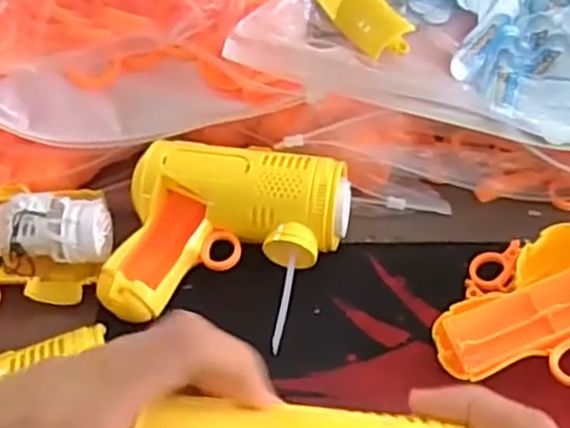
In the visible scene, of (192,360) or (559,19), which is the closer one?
(192,360)

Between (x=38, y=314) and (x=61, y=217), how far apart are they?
0.060m

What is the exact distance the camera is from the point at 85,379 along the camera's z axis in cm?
22.5

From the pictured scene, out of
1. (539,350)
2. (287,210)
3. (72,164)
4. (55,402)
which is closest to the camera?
(55,402)

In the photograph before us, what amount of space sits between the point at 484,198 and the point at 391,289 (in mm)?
101

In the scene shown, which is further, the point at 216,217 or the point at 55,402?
the point at 216,217

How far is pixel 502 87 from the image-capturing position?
462 mm

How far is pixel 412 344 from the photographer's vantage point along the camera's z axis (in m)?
0.423

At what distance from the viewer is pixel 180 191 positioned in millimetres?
453

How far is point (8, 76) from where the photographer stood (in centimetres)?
48.1

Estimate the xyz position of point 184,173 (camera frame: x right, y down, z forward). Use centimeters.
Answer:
(-6.0, -2.4, 44.9)

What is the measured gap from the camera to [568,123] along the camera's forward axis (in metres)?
0.448

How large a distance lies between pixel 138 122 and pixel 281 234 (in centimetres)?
12.7

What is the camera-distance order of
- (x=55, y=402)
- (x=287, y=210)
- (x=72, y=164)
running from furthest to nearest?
(x=72, y=164) > (x=287, y=210) > (x=55, y=402)

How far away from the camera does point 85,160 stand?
482mm

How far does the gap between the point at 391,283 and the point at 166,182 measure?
0.494ft

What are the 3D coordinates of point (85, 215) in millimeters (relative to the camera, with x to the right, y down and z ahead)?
(-117, 1, 443)

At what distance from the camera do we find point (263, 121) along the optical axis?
50.2cm

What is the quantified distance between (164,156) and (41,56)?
105 millimetres

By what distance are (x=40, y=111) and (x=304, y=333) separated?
0.222m

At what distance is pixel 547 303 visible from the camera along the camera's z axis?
404mm

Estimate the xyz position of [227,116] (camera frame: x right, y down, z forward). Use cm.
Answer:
(-3.7, -6.3, 47.4)
